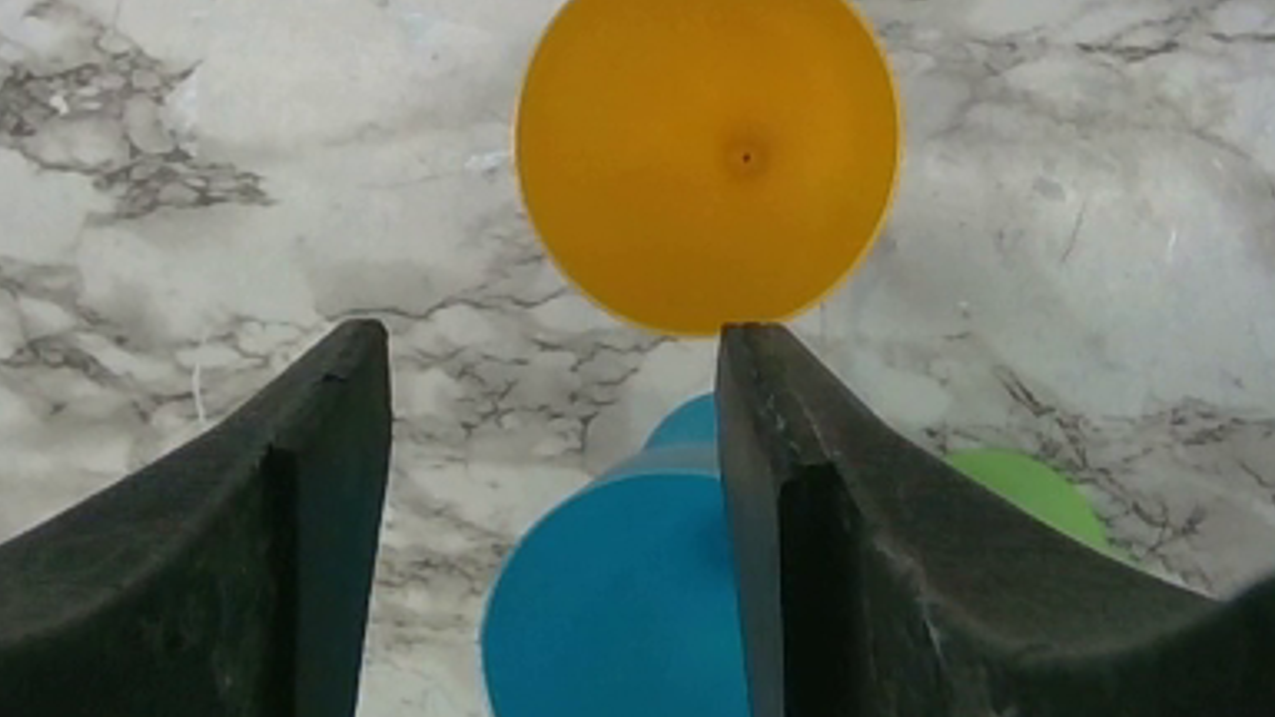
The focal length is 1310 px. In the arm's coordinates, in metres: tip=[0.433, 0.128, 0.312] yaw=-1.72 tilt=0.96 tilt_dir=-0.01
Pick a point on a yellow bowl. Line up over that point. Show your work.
Yellow bowl: pixel (708, 101)
Going straight down, the gripper lands at: (689, 306)
Offset right in the picture ≈ 0.005 m
Offset up in the picture ≈ 0.043 m
Picture right, in the arm's axes = (cos(yaw), sin(yaw)) = (cos(-1.72), sin(-1.72)) = (-0.149, -0.989)
Picture up, in the arm's axes = (-sin(yaw), cos(yaw)) = (0.989, -0.149)
Move = offset right * picture right + offset up * picture up = 0.005 * (-0.149, -0.989) + 0.043 * (0.989, -0.149) = (0.042, -0.011) m
Target = tip + move = (0.433, 0.128) + (0.042, -0.011) = (0.475, 0.117) m
Length of the move = sqrt(0.042^2 + (-0.011)^2) = 0.043 m
Lined up before the move (within 0.02 m)? 0.043 >= 0.02, so no
